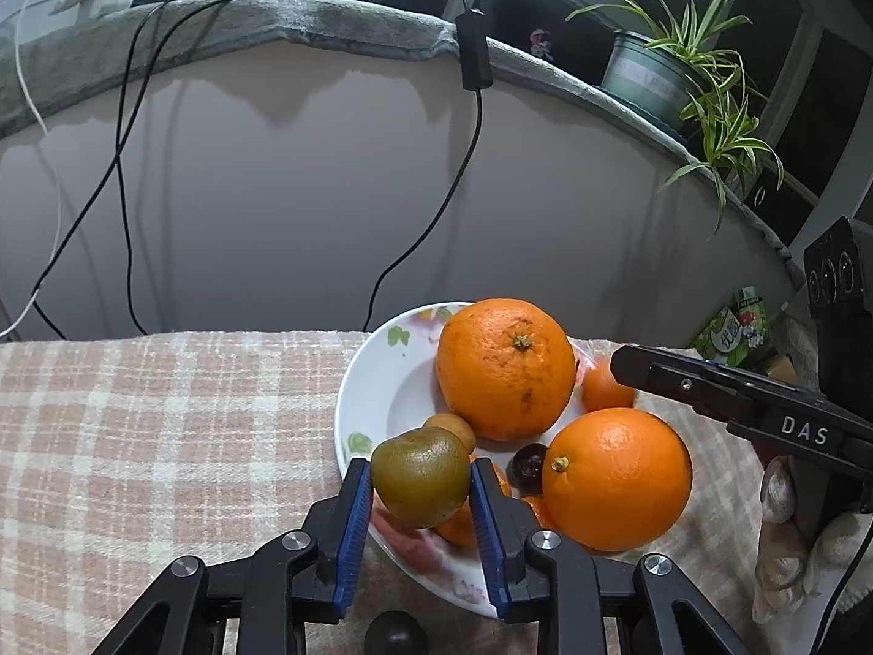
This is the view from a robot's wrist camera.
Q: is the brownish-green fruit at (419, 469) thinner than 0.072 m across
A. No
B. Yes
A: B
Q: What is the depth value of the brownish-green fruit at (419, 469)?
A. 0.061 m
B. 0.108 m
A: B
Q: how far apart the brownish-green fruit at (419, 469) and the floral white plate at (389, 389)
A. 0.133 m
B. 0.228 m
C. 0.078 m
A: C
